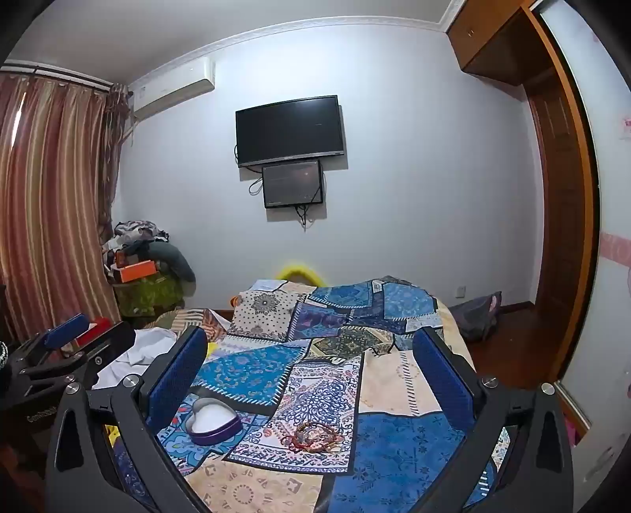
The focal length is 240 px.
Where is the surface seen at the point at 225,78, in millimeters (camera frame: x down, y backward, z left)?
(-1473, -1479, 657)

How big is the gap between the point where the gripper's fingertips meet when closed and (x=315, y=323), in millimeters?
752

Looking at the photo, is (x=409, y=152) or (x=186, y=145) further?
(x=186, y=145)

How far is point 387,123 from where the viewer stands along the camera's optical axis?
1.431m

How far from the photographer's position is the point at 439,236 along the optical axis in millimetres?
1555

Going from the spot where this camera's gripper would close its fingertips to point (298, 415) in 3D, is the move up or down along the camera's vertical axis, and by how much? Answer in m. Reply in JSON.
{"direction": "down", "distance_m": 0.211}

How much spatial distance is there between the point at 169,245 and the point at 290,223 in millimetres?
943

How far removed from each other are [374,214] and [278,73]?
1.288 m

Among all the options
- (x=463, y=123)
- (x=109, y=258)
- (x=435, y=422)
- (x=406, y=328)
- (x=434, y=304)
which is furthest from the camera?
(x=109, y=258)

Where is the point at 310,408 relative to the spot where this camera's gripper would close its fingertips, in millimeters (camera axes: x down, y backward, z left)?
(206, -220, -4)

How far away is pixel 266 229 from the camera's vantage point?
1713 millimetres

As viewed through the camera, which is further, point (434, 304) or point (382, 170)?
point (382, 170)

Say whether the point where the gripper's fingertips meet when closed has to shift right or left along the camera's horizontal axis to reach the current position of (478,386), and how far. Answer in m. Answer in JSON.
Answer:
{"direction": "right", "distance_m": 0.060}

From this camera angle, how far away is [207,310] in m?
1.208

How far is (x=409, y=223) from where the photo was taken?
1565 millimetres

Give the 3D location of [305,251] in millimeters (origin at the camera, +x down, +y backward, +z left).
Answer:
(-67, -1711, 10)

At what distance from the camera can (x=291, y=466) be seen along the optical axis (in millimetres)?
231

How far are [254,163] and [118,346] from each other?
162.7 centimetres

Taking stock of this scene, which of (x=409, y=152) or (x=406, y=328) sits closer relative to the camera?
(x=406, y=328)

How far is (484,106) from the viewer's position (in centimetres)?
125.0

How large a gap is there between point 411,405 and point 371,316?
498 millimetres

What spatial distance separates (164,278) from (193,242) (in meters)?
0.378

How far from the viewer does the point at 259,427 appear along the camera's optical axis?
0.355 meters

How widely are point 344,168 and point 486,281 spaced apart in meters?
1.425

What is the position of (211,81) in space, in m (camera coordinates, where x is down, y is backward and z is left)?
(-1.434, -1.447, 0.761)

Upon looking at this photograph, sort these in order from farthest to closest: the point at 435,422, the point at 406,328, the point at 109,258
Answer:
the point at 109,258 > the point at 406,328 > the point at 435,422

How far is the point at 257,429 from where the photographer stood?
35.1 centimetres
